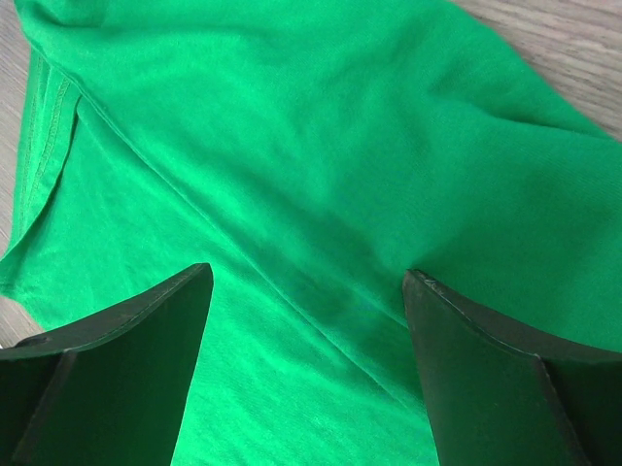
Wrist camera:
<question>Is the green cloth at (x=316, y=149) less than 0.089 m away from the gripper tips or not?</question>
<answer>Yes.</answer>
